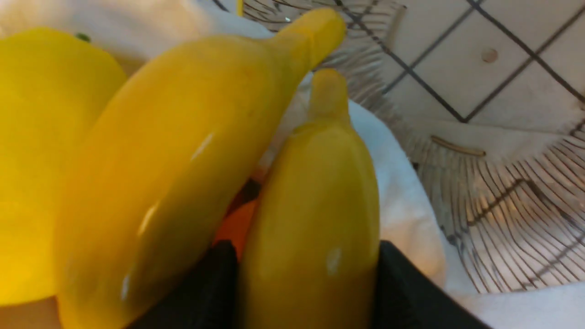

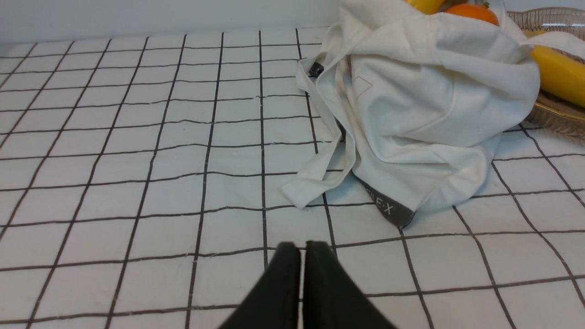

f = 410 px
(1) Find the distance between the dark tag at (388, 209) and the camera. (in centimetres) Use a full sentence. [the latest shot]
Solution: The distance from the camera to the dark tag at (388, 209) comes out to 29.5 centimeters.
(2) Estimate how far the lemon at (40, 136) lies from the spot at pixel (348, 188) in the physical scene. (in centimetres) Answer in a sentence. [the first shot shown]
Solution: The distance separating the spot at pixel (348, 188) and the lemon at (40, 136) is roughly 7.4 centimeters.
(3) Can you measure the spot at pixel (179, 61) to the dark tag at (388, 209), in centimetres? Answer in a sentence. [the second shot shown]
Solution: A straight line from the spot at pixel (179, 61) to the dark tag at (388, 209) would be 31.2 centimeters long.
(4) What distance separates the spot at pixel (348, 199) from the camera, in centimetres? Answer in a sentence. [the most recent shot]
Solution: The z-distance from the camera to the spot at pixel (348, 199) is 31.6 centimeters.
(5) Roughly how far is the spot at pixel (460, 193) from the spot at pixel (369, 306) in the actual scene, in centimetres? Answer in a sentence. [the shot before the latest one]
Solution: The Euclidean distance from the spot at pixel (460, 193) to the spot at pixel (369, 306) measures 12.7 centimeters.
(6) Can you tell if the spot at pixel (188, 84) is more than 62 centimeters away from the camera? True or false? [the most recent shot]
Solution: False
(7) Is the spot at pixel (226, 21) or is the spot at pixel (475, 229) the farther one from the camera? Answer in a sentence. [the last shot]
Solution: Measured from the camera, the farther of the spot at pixel (226, 21) and the spot at pixel (475, 229) is the spot at pixel (226, 21).
